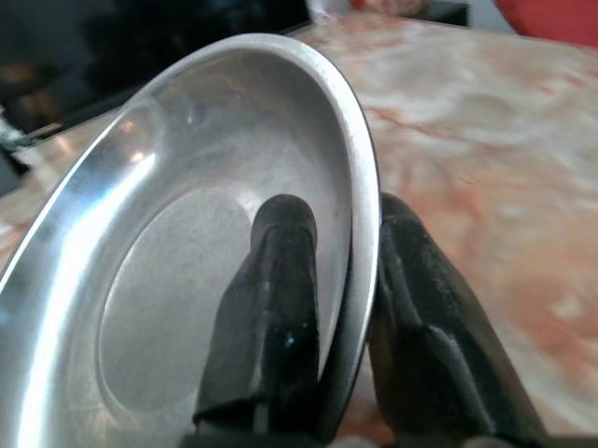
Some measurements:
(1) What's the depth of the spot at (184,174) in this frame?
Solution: The depth is 0.181 metres.
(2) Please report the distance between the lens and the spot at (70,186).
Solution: The depth is 0.193 metres.
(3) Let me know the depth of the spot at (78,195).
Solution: Close to 0.195 metres.
